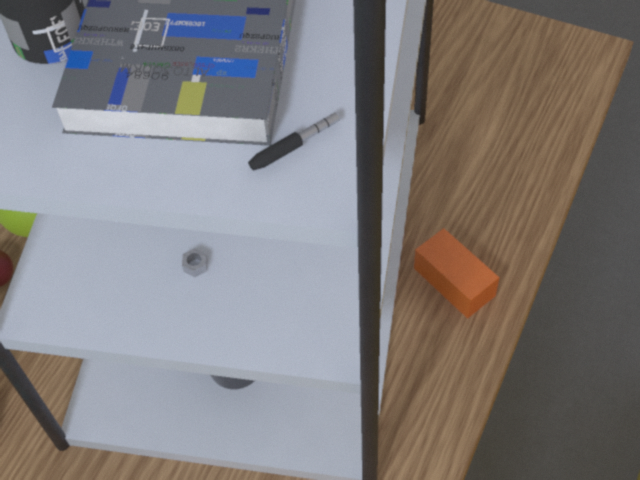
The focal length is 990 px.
### How far from the camera would you say the block at (456, 273) is? Say it as you would aloud.
One hundred one centimetres.

### How far from the camera would you say the plug at (290, 143) is? Say it as you would aloud.
Sixty centimetres.

### How far from the camera would you say the nut at (195, 256) is? Say it as you would aloud.
Eighty-one centimetres.

### How far from the camera would you say the spot at (211, 18) is? Say it as you would aloud.
Sixty-four centimetres.

### How far from the camera would you say the spot at (298, 38) is? Say it as you would aloud.
Sixty-six centimetres.

